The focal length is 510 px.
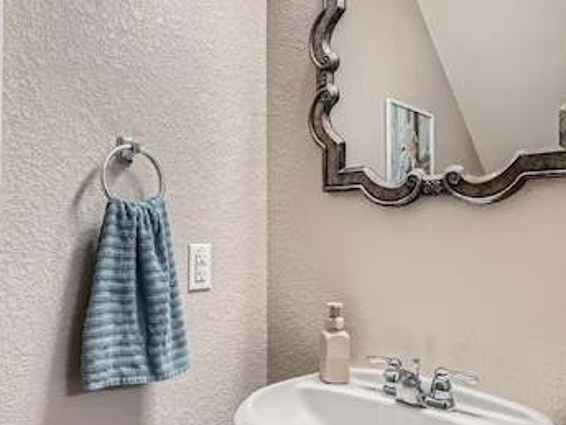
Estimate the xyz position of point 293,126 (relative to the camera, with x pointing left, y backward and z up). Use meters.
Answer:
(-0.03, -1.46, 0.24)

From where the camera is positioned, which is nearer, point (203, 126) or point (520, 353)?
point (520, 353)

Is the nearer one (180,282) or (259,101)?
(180,282)

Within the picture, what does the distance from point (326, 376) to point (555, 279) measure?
543 mm

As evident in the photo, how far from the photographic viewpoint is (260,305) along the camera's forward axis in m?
1.47

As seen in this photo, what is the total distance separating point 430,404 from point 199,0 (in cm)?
113

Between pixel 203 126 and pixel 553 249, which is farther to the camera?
pixel 203 126

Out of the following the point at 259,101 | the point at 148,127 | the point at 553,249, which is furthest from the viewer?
the point at 259,101

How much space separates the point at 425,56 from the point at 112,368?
99cm

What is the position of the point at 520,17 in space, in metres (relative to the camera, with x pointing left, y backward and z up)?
(-0.49, -1.10, 0.40)

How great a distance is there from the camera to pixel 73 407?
105cm

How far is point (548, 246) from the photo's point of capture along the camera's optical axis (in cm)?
102

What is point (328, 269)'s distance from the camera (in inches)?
53.4

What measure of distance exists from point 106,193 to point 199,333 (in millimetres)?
436

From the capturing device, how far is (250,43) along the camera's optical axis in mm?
1494

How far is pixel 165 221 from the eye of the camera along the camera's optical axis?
1159 millimetres

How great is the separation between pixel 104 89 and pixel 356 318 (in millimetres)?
809

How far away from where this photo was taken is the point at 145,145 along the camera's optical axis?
121cm

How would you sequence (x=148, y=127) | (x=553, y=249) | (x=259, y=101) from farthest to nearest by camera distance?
1. (x=259, y=101)
2. (x=148, y=127)
3. (x=553, y=249)

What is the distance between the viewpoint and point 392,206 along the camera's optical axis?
124 centimetres

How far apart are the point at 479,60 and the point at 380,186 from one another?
1.13 ft

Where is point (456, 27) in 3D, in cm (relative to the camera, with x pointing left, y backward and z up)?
(-38, -119, 41)

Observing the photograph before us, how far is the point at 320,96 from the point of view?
1375 millimetres
